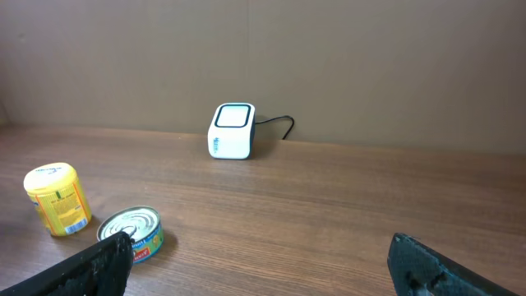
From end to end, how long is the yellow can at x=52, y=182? I'd guess 9.8 centimetres.
